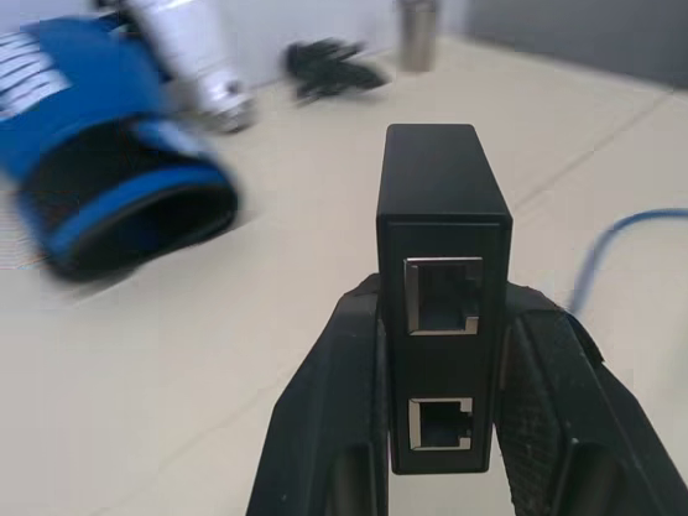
Question: The small black box is how far from the camera?
Answer: 7.1 cm

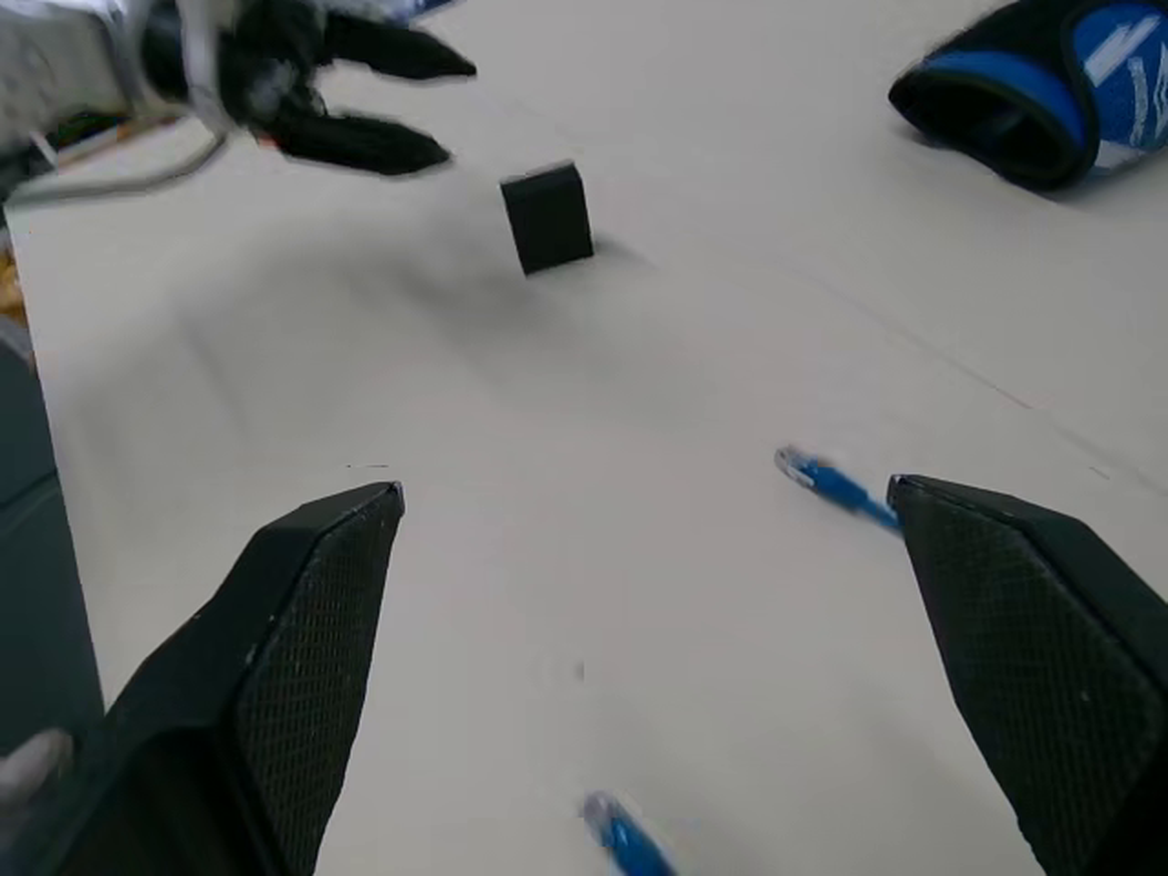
Question: The small black box is how far from the camera?
Answer: 39.3 cm

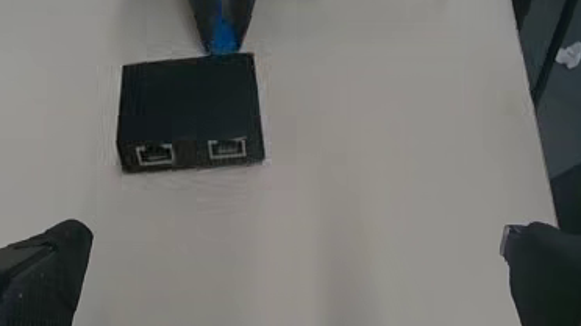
Question: The small black box is how far from the camera?
Answer: 24.3 cm

